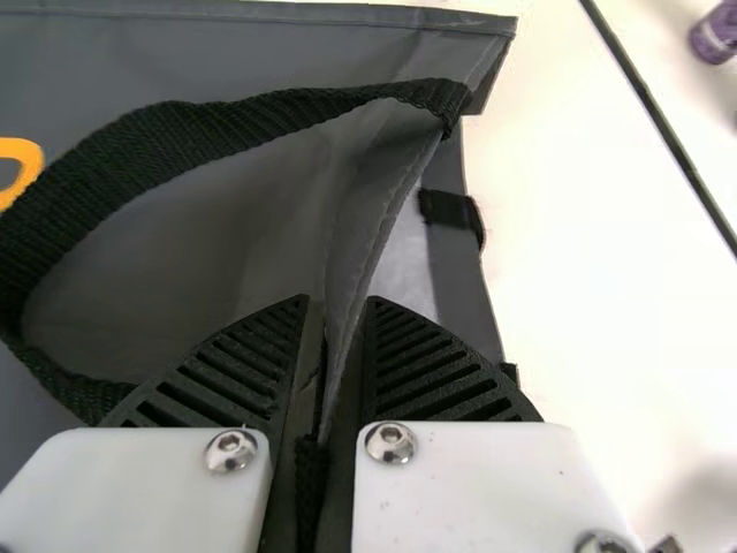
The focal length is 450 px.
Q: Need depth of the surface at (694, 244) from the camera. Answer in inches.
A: ~17.5 in
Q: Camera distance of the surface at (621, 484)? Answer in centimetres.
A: ~36.7 cm
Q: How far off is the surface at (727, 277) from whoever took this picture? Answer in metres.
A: ~0.441 m
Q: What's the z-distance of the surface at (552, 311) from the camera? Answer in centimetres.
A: ~39.4 cm
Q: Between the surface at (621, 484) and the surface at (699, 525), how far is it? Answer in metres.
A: ~0.076 m
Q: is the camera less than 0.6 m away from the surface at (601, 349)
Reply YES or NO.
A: YES
